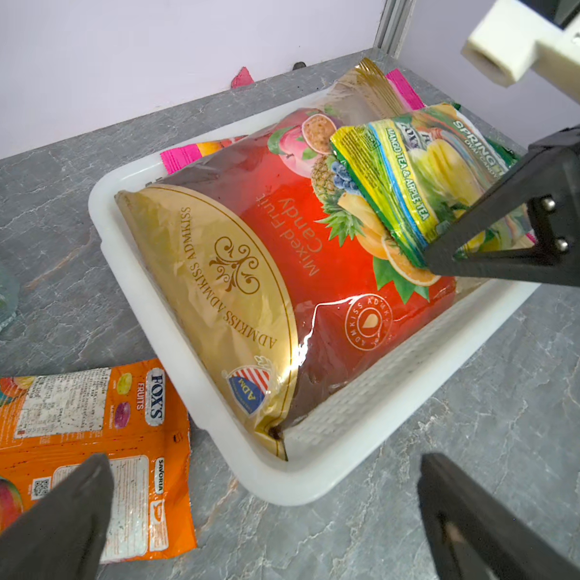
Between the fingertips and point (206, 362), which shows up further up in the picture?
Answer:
Point (206, 362)
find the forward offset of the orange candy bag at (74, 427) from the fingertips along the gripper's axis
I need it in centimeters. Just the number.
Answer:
11.0
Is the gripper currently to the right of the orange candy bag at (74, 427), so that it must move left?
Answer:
Yes
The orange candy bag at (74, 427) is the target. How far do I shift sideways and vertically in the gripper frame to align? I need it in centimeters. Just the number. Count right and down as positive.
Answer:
-14.0, 11.0
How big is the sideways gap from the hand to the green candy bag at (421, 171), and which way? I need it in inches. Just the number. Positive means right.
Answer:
4.3
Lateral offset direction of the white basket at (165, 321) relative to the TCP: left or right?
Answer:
left
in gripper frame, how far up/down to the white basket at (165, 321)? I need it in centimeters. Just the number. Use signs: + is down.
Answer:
2.5
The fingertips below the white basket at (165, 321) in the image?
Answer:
Yes
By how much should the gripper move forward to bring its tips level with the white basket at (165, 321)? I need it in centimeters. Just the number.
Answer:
11.4
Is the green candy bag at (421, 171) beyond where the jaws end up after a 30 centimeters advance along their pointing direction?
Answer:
No
